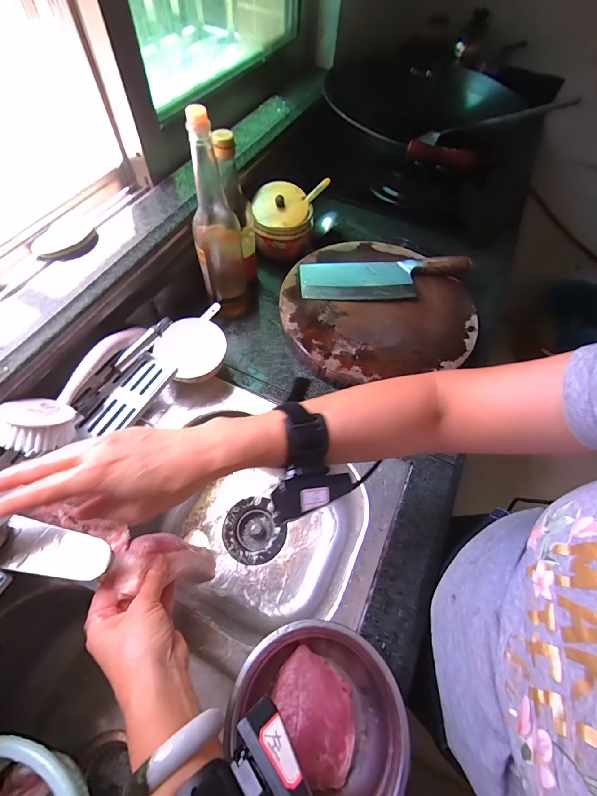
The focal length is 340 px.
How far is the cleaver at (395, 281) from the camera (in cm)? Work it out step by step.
Edge pixels: (299, 278), (468, 270)
Real size ~ 31.2 cm
Size in the image = sqrt((468 - 299)**2 + (278 - 270)**2) = 169 px
Distance = focal length * real size / size in the image = 340 * 31.2 / 169 = 62.8 cm
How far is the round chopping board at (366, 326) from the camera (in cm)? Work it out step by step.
Edge pixels: (280, 314), (477, 314)
Real size ~ 36.0 cm
Size in the image = 477 - 280 = 197 px
Distance = focal length * real size / size in the image = 340 * 36.0 / 197 = 62.1 cm
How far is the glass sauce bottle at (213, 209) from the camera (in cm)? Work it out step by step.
Edge pixels: (201, 104), (227, 316)
Real size ~ 32.5 cm
Size in the image = sqrt((227 - 201)**2 + (316 - 104)**2) = 214 px
Distance = focal length * real size / size in the image = 340 * 32.5 / 214 = 51.6 cm
